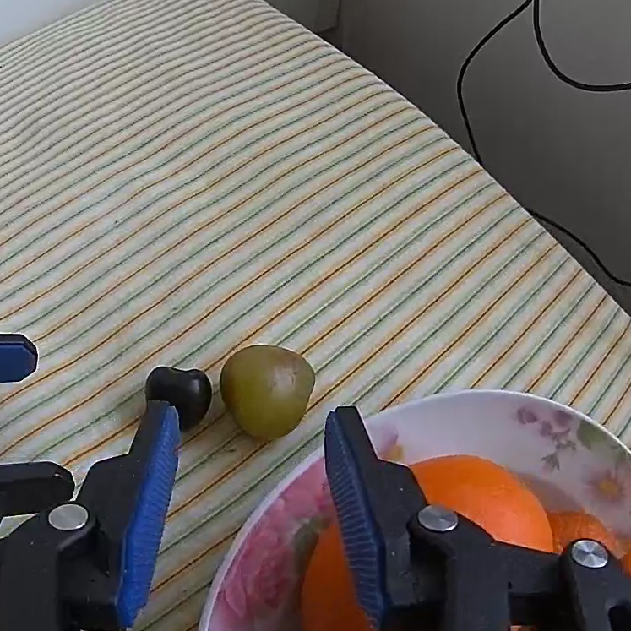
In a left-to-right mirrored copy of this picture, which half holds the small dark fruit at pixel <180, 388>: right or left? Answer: Right
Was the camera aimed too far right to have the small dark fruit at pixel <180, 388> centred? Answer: Yes
